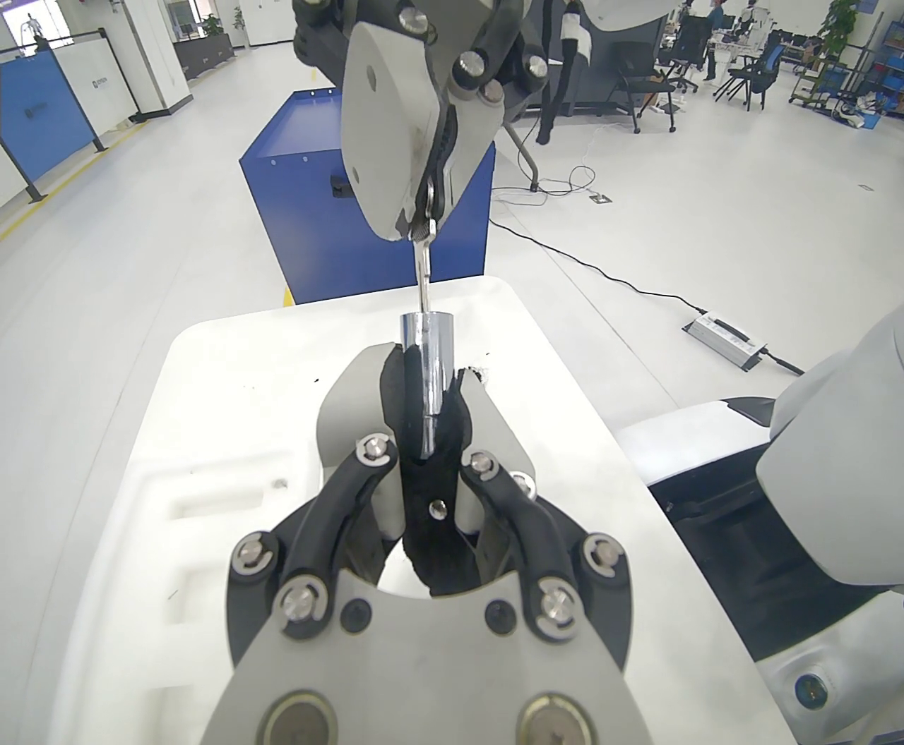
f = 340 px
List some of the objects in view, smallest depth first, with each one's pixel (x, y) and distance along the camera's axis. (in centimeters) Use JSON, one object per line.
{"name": "blue storage shelf", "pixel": [324, 246], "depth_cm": 61.6}
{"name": "silver power adapter", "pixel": [722, 336], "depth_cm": 128.5}
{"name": "black office chair", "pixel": [635, 61], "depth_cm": 306.5}
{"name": "black office chair", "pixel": [689, 48], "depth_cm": 360.0}
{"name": "black office chair", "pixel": [757, 77], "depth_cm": 363.6}
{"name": "green potted plant", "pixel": [211, 25], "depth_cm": 502.6}

